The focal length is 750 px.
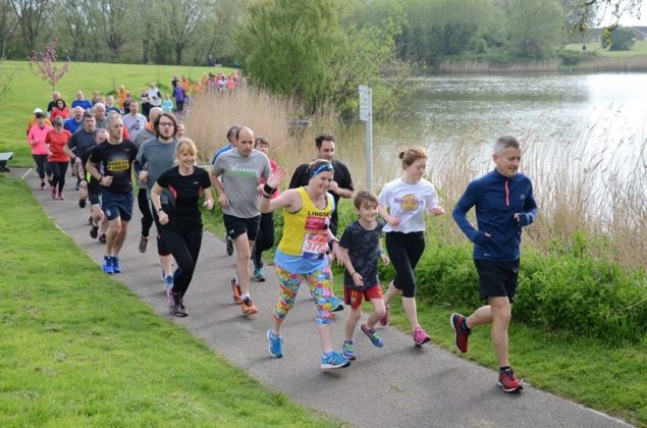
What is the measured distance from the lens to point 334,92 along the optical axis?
31.6 metres

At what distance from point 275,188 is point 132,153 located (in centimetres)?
396

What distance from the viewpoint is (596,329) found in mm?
6543

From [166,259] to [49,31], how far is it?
2758 inches

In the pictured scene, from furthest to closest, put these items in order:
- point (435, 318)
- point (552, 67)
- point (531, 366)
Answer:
1. point (552, 67)
2. point (435, 318)
3. point (531, 366)

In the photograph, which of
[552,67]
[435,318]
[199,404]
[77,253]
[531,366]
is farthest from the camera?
[552,67]

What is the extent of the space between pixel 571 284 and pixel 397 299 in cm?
216

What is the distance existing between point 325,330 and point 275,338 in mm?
586

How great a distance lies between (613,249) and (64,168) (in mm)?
11312

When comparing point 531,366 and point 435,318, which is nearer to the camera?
point 531,366

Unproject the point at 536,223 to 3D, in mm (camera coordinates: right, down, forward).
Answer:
(2635, 120, 9242)

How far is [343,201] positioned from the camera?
11.9 meters

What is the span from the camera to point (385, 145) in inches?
862

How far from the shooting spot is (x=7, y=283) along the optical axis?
8.12 meters

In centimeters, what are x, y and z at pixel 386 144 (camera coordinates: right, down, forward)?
(191, -211, 2253)

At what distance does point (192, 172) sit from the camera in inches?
302

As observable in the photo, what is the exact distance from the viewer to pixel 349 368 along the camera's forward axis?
630cm

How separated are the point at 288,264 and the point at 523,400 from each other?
7.03ft

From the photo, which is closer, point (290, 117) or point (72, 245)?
point (72, 245)

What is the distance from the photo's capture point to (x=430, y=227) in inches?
394

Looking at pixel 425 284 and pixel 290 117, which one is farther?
pixel 290 117

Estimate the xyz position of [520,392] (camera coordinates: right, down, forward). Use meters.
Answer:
(1.51, 1.37, 5.72)

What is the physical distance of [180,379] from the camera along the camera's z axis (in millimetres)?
5621
